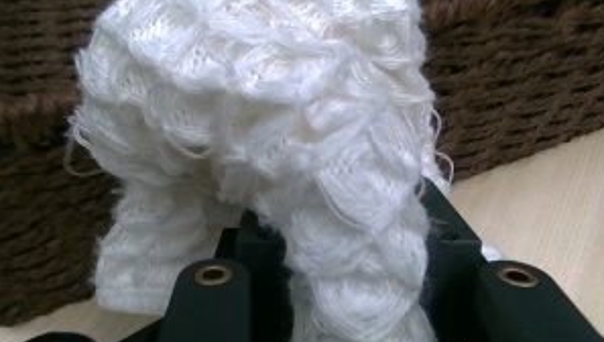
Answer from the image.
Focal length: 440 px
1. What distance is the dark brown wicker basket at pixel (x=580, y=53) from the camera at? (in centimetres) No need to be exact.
17 cm
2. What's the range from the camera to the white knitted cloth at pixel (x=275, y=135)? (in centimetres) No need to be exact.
7 cm
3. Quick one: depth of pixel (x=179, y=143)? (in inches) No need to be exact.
3 in
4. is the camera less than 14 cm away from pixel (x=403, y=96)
Yes
